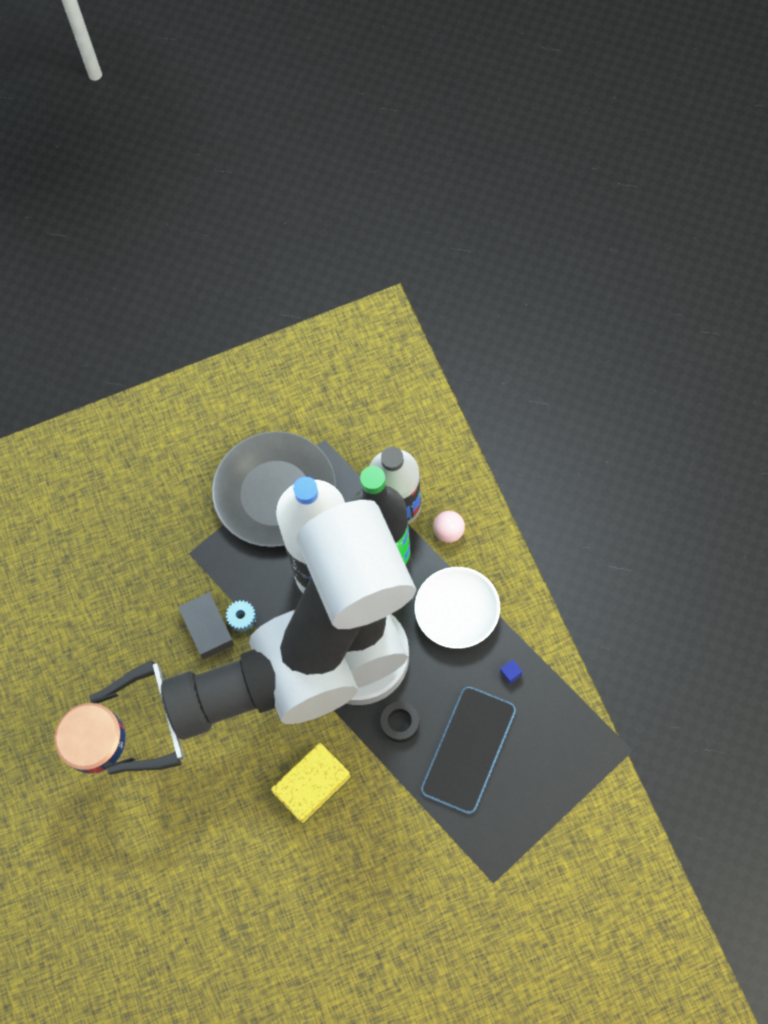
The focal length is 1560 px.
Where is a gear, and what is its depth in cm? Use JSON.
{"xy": [236, 612], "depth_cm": 214.7}
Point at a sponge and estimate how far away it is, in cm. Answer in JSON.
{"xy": [311, 783], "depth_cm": 203.8}
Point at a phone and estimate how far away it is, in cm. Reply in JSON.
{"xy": [468, 750], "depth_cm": 207.0}
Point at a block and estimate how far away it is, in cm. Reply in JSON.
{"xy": [511, 672], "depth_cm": 209.3}
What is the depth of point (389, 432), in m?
2.255
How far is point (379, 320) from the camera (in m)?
2.322
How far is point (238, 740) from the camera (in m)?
2.099
